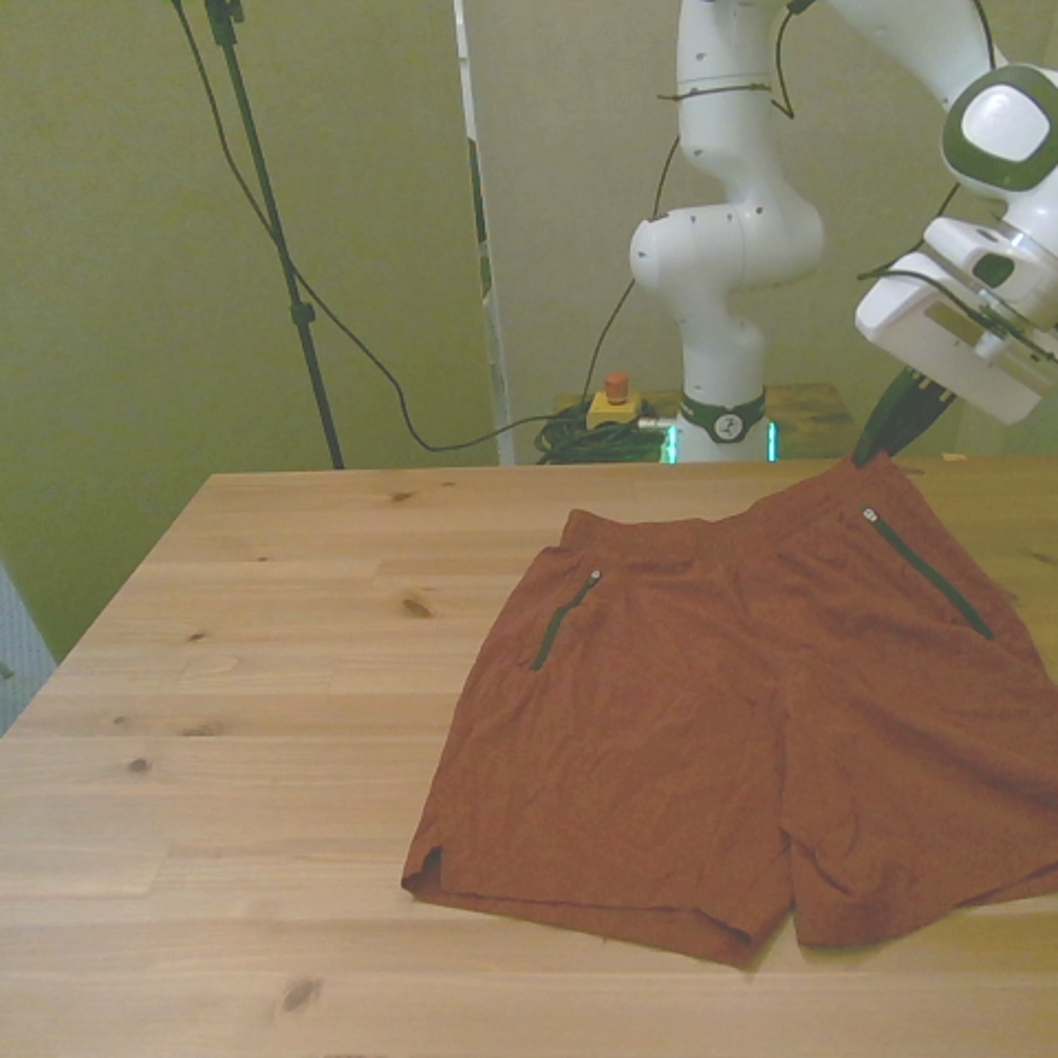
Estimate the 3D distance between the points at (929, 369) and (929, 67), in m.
0.310
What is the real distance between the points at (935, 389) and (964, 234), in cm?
13.3
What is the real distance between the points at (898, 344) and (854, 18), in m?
0.324
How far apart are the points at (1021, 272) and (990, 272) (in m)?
0.024
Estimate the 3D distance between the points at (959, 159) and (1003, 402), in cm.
20.5
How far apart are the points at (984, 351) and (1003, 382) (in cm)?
4.3
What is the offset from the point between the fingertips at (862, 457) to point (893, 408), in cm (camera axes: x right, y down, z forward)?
1.5, -3.9, -3.9
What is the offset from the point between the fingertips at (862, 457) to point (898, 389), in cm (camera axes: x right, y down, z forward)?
1.8, -5.6, -4.0
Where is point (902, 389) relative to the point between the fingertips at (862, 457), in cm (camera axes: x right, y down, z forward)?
2.0, -5.5, -4.5
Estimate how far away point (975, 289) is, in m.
0.658
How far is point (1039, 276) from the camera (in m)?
0.647
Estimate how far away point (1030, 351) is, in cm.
71.8
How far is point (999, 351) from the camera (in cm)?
71.5
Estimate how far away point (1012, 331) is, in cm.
68.4
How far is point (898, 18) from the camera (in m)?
0.764
